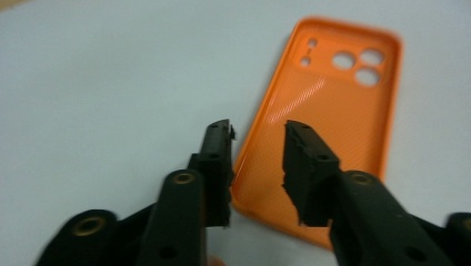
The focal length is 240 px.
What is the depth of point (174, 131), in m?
0.156
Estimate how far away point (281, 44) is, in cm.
18.8
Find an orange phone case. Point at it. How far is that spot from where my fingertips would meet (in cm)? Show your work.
Where the fingertips would meet: pixel (256, 149), depth ~ 11.4 cm
Orange phone case: pixel (331, 91), depth ~ 16.1 cm
Forward = object depth - fingertip depth = 16.1 - 11.4 = 4.7 cm
Right of the fingertips ~ 5.5 cm
Down from the fingertips ~ -3.6 cm
Straight-line distance = sqrt(forward**2 + right**2 + down**2) = sqrt(4.7**2 + 5.5**2 + (-3.6)**2) = 8.1 cm
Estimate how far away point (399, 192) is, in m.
0.128
